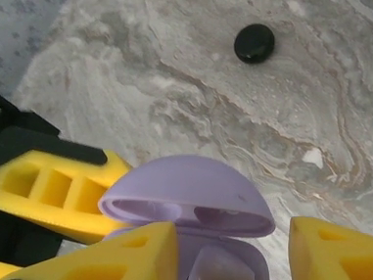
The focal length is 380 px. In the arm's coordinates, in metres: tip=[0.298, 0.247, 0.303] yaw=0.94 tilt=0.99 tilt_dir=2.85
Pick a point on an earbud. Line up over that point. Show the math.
Earbud: pixel (222, 273)
Going straight down, the gripper lands at: (253, 241)
Error right in the picture ≈ -0.005 m
Error up in the picture ≈ -0.008 m
Picture right, in the arm's axes = (cos(yaw), sin(yaw)) = (cos(0.94), sin(0.94)) = (0.590, 0.808)
Picture up, in the arm's axes = (-sin(yaw), cos(yaw)) = (-0.808, 0.590)
Move = error right × picture right + error up × picture up = -0.005 × (0.590, 0.808) + (-0.008) × (-0.808, 0.590) = (0.004, -0.009) m
New position = tip + move = (0.298, 0.247) + (0.004, -0.009) = (0.302, 0.238) m
Length of the move = √(0.004² + (-0.009)²) = 0.010 m
Lined up before the move (within 0.02 m)? 0.010 < 0.02, so yes
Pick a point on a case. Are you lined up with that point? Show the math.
Case: pixel (188, 195)
Going straight down, the gripper lands at: (253, 241)
Error right in the picture ≈ -0.009 m
Error up in the picture ≈ 0.011 m
Picture right, in the arm's axes = (cos(yaw), sin(yaw)) = (cos(0.94), sin(0.94)) = (0.590, 0.808)
Picture up, in the arm's axes = (-sin(yaw), cos(yaw)) = (-0.808, 0.590)
Move = error right × picture right + error up × picture up = -0.009 × (0.590, 0.808) + 0.011 × (-0.808, 0.590) = (-0.014, -0.001) m
New position = tip + move = (0.298, 0.247) + (-0.014, -0.001) = (0.284, 0.246) m
Length of the move = √((-0.014)² + (-0.001)²) = 0.014 m
Lined up (within 0.02 m)? 0.014 < 0.02, so yes
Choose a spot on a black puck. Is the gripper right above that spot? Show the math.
Black puck: pixel (254, 42)
Going straight down, the gripper lands at: (253, 241)
Error right in the picture ≈ -0.094 m
Error up in the picture ≈ 0.239 m
Picture right, in the arm's axes = (cos(yaw), sin(yaw)) = (cos(0.94), sin(0.94)) = (0.590, 0.808)
Picture up, in the arm's axes = (-sin(yaw), cos(yaw)) = (-0.808, 0.590)
Move = error right × picture right + error up × picture up = -0.094 × (0.590, 0.808) + 0.239 × (-0.808, 0.590) = (-0.249, 0.065) m
New position = tip + move = (0.298, 0.247) + (-0.249, 0.065) = (0.049, 0.312) m
Length of the move = √((-0.249)² + 0.065²) = 0.257 m
Lined up (within 0.02 m)? 0.257 ≥ 0.02, so no
